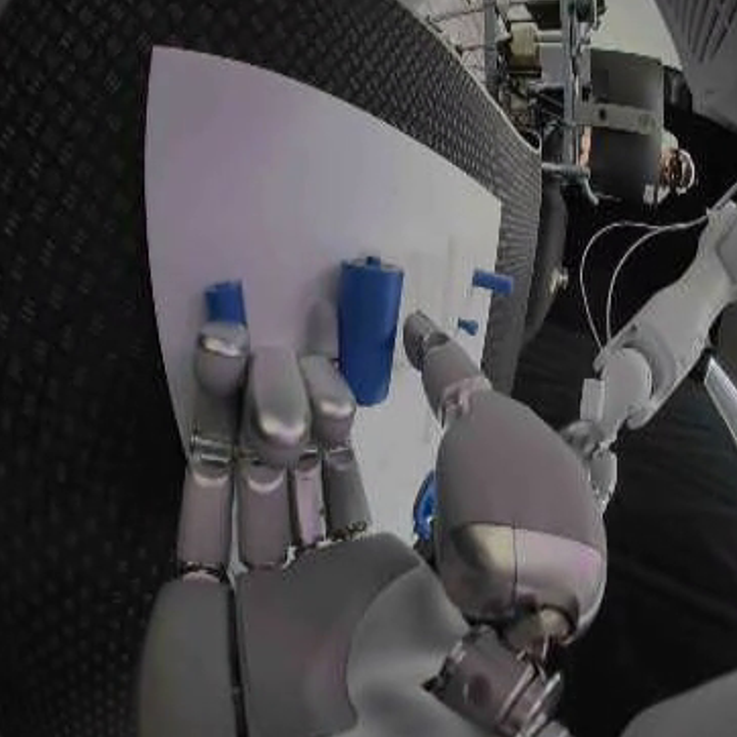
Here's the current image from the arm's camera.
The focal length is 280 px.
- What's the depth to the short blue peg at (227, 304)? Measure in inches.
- Roughly 3.6 inches.
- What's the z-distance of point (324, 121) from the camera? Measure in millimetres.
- The camera is 114 millimetres from point (324, 121).
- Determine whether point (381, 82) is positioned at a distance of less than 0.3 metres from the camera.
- yes
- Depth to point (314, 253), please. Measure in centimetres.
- Depth: 13.1 centimetres.
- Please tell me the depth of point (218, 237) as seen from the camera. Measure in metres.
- Somewhere near 0.094 metres.
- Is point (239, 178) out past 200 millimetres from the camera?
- no
